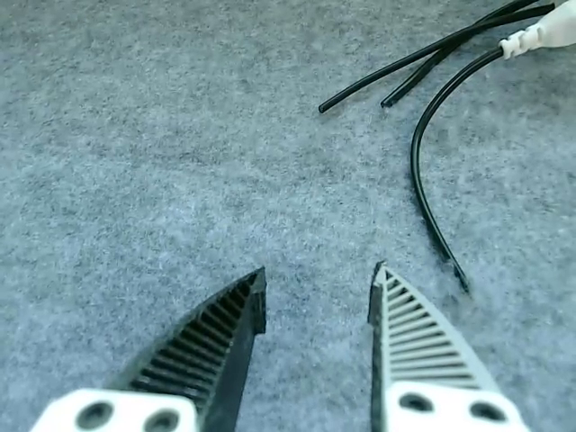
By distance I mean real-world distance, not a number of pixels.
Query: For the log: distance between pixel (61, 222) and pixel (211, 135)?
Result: around 86 mm
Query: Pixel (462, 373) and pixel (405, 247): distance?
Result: around 88 mm
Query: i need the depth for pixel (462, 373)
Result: around 85 mm
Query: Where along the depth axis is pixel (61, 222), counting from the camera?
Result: around 201 mm
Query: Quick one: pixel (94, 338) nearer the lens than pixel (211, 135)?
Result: yes
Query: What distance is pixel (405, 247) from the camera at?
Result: around 170 mm
